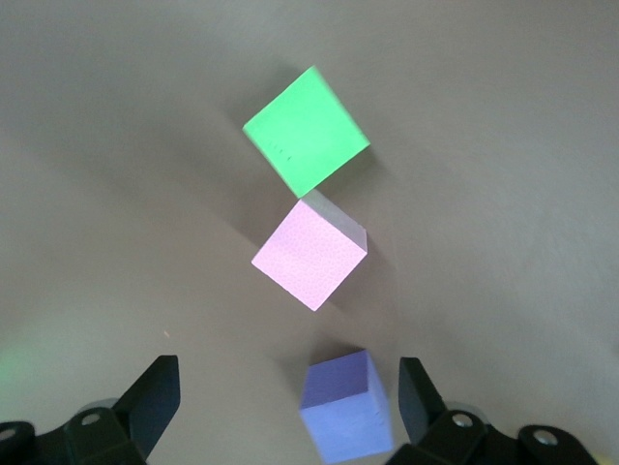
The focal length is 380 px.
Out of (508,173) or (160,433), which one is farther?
(508,173)

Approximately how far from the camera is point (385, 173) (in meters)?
0.306

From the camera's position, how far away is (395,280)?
0.329m

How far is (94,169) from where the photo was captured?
0.333 m

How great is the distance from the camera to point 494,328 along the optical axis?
13.02 inches

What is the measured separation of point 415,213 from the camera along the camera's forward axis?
312 millimetres

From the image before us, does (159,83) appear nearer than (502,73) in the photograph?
No

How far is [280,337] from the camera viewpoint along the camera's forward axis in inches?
14.07

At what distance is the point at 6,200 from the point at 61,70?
0.449ft

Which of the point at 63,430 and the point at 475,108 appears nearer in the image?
the point at 63,430

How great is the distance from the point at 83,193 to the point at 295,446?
1.069 ft

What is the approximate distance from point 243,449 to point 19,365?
25.8 cm

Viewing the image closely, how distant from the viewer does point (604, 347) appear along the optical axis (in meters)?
0.324

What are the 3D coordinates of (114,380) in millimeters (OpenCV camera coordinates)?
(-209, 152, 393)

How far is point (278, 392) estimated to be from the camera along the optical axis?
1.229ft

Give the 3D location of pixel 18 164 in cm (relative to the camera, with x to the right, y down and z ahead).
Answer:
(-26.9, -6.6, 34.1)

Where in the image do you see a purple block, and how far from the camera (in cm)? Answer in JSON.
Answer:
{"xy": [346, 407], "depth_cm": 29.5}

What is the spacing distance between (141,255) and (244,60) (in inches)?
7.76
